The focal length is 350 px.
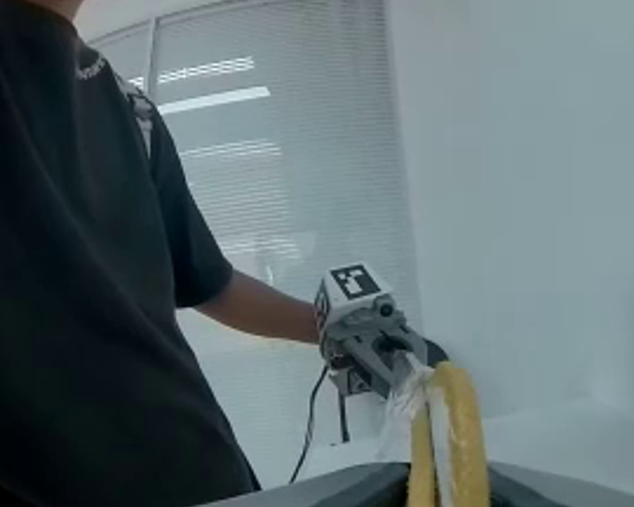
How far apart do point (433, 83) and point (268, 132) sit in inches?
28.81

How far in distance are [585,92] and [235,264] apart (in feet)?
4.681

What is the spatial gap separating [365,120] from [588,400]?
1.327 m

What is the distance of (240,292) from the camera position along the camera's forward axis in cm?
51.2

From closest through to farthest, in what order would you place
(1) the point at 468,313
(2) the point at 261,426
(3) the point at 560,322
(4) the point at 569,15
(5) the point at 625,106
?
(5) the point at 625,106 < (4) the point at 569,15 < (3) the point at 560,322 < (1) the point at 468,313 < (2) the point at 261,426

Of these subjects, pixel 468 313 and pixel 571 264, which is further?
pixel 468 313

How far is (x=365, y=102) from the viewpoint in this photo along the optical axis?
147.9 cm

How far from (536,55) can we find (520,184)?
1.098 ft

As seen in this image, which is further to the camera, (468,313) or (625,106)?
(468,313)

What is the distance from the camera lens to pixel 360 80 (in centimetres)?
148.7

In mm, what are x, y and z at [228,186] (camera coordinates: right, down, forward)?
(-390, -292, 1621)

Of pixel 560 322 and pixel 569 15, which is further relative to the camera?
pixel 560 322

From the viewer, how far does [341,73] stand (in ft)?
4.950

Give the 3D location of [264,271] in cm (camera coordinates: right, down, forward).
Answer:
(-22.8, 7.4, 157.8)

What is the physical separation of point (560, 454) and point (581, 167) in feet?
1.761

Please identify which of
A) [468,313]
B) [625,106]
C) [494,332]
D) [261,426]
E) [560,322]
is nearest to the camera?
[625,106]

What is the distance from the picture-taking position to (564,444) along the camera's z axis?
0.438 metres

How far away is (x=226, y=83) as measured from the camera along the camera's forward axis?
64.37 inches

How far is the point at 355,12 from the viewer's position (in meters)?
1.504

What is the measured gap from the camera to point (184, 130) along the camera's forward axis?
1.677 m

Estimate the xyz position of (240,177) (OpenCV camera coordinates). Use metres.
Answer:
(-0.338, -0.331, 1.609)

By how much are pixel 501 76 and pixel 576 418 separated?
93.7cm

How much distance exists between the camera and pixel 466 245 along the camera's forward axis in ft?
4.344
